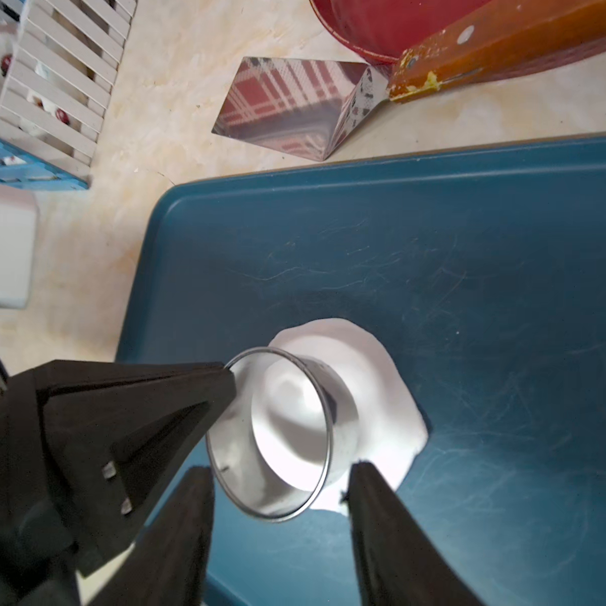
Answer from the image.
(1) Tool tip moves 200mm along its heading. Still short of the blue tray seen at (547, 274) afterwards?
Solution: no
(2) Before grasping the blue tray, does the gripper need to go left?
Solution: no
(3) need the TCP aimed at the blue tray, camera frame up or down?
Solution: Shift up, then it points at the blue tray.
